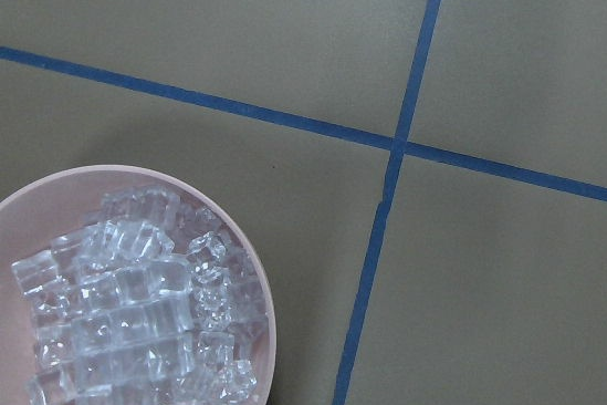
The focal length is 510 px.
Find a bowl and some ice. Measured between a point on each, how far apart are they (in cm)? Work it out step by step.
Bowl: pixel (50, 206), depth ~ 32.4 cm
Ice: pixel (35, 271), depth ~ 34.0 cm
Gap across the image ~ 4.9 cm
Depth gap = 34.0 - 32.4 = 1.6 cm
Total distance = sqrt(gap across the image**2 + depth gap**2) = sqrt(4.9**2 + 1.6**2) = 5.2 cm
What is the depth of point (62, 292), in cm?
34.2
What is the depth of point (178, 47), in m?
0.406
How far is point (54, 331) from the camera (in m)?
0.338
